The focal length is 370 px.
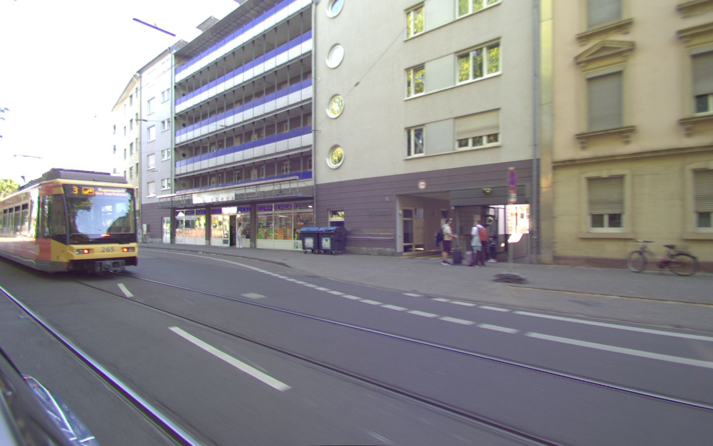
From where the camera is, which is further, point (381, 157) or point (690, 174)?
point (381, 157)

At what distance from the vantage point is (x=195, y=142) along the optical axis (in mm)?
33373

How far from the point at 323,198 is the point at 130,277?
11.4 metres

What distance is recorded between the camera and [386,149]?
59.6 ft

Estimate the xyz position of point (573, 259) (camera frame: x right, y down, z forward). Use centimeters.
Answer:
(773, 129, 1286)

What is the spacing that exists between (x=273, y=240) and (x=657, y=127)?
1985cm

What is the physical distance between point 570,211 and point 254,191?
751 inches

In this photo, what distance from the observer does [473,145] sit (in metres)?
15.4

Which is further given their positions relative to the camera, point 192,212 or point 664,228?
point 192,212

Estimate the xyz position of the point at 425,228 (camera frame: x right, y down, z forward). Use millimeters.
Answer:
(4029, 352, 20037)

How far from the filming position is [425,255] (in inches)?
712

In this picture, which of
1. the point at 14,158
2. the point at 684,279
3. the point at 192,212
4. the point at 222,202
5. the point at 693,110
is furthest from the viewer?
the point at 192,212

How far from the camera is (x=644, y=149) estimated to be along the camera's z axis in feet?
37.8

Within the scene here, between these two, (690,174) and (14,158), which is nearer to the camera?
(690,174)

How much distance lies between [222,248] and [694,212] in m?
25.3

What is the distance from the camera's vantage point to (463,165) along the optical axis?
612 inches

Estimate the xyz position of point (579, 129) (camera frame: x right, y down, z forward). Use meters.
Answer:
(7.92, -3.11, 12.83)

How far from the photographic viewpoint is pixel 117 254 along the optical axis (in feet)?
36.6

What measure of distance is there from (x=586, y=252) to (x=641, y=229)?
5.48 ft

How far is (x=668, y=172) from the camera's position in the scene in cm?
1129

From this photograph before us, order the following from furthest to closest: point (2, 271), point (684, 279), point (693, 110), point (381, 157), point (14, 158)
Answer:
point (14, 158)
point (381, 157)
point (2, 271)
point (693, 110)
point (684, 279)

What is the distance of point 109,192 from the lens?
11.7 metres

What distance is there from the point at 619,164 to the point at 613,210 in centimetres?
149
